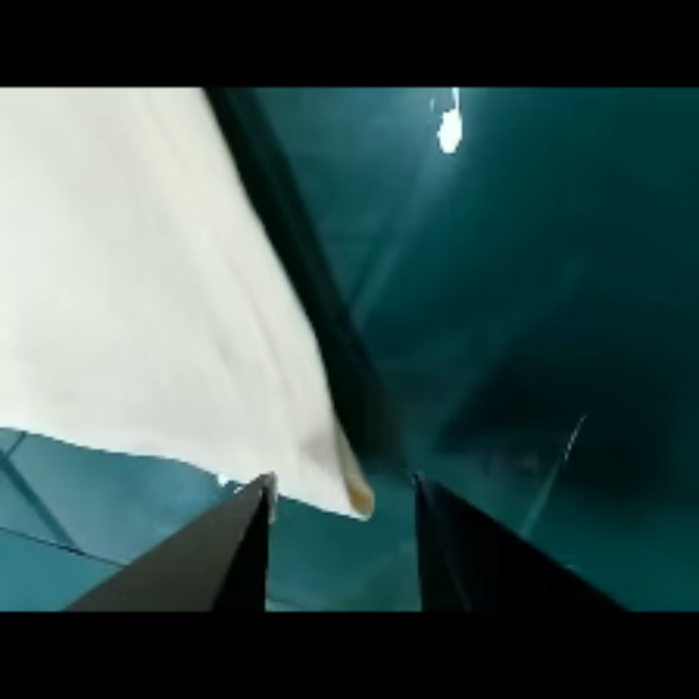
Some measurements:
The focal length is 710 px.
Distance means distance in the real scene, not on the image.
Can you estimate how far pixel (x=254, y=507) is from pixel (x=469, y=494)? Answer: 7.4 cm
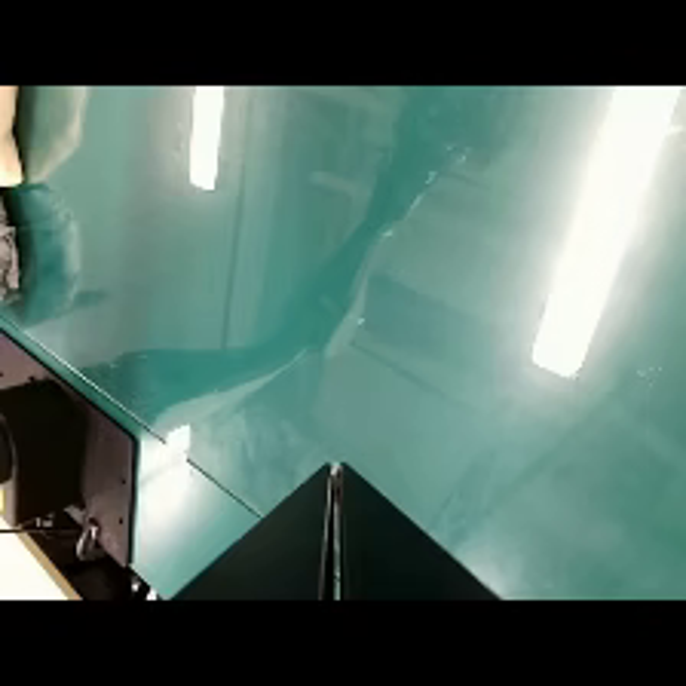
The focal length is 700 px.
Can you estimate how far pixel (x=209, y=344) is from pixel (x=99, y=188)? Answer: 17.6 cm
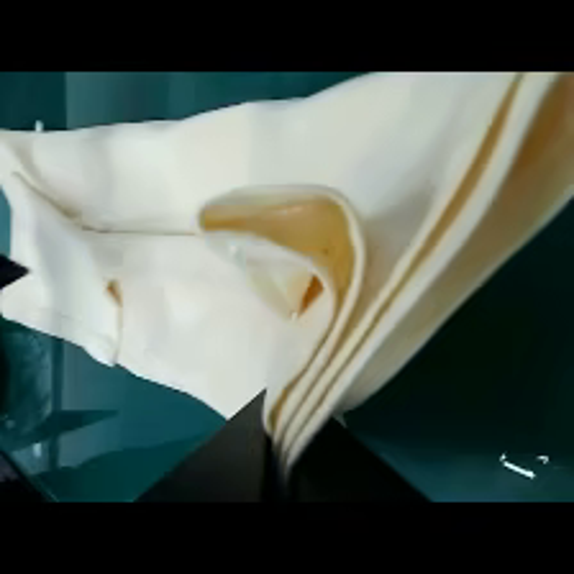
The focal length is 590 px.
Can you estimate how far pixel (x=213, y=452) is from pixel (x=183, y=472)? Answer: 1.0 cm
